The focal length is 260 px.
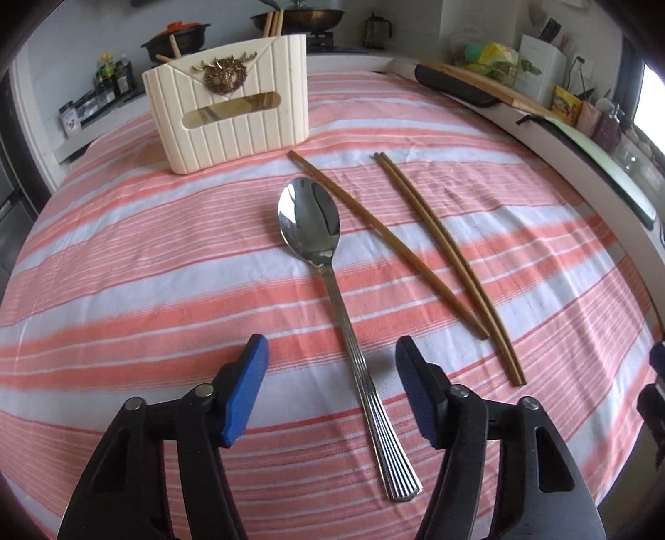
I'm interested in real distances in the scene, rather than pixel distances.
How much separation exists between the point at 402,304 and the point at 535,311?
10.3cm

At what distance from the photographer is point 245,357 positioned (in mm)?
95

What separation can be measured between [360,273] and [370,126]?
0.743 ft

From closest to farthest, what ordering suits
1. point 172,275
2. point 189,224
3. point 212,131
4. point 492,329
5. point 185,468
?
point 185,468
point 492,329
point 172,275
point 189,224
point 212,131

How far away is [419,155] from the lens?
0.244 metres

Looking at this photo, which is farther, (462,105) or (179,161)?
(462,105)

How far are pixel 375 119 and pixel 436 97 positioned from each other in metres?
0.276

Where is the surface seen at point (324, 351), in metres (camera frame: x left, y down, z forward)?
(0.003, 0.038, 0.125)

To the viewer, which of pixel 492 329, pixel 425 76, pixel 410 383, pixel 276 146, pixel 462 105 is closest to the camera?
pixel 410 383

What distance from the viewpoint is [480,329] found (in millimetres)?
130

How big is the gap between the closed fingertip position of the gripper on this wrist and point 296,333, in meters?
0.018

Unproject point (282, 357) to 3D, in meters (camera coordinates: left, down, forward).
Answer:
(0.024, 0.041, 0.122)

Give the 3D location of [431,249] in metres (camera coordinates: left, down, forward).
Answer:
(-0.069, -0.018, 0.166)

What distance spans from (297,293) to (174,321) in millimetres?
78

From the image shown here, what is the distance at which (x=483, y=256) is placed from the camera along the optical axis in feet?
0.539

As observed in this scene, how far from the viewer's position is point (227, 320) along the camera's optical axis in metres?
0.134

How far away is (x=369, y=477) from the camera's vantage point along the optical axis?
0.287 feet

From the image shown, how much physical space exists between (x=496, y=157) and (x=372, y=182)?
21.0 centimetres

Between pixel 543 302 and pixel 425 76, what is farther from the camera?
pixel 425 76

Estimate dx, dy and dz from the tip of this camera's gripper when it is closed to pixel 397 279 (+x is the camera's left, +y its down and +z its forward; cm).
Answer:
(-4.1, -3.2, 2.1)

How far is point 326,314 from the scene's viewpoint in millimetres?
137

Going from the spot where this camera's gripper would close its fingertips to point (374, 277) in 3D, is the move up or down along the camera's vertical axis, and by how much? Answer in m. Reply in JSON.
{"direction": "up", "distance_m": 0.033}

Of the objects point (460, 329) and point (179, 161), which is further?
point (179, 161)

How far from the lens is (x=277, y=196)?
196 mm

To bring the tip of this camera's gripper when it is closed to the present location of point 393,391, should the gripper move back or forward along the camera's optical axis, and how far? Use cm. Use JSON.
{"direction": "back", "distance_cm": 1.8}

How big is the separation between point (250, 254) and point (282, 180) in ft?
0.279

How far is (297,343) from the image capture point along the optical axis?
127mm
